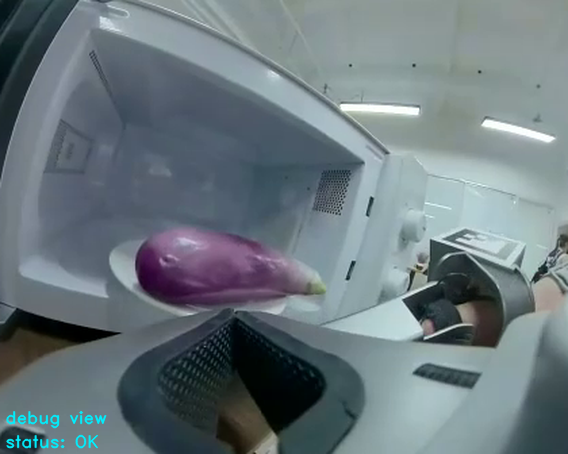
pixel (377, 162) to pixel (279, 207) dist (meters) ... 0.157
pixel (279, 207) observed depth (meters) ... 0.325
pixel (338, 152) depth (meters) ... 0.210
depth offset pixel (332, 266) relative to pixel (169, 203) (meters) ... -0.107
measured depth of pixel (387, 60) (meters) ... 2.498
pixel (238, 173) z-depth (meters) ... 0.397
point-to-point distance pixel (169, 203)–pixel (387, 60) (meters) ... 3.808
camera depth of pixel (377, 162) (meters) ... 0.236
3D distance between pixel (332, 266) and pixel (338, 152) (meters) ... 0.126
